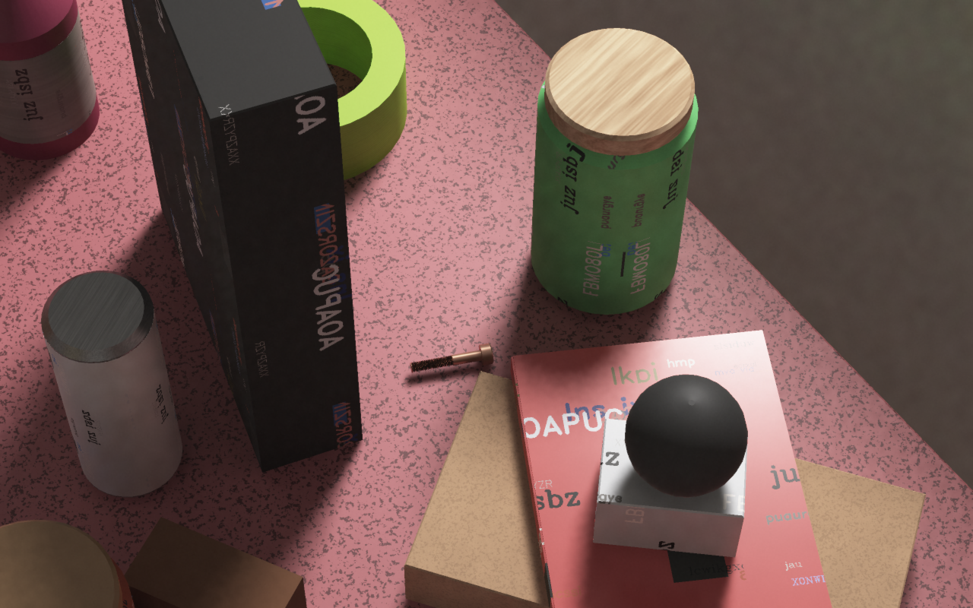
I want to know how far the can at [113, 381] is from the camera. (in centimetres) Answer in a sentence.
The camera's distance to the can at [113, 381] comes out to 99.1 cm.
What's the z-distance of the bolt at [456, 359] from the camera (centimetres)? Answer in a sentence.
Judging by eye, the bolt at [456, 359] is 112.4 cm from the camera.
What's the distance from my viewpoint to the ball at [686, 435] (centimetres)? Answer in a sentence.
From the lens, the ball at [686, 435] is about 93.9 cm away.
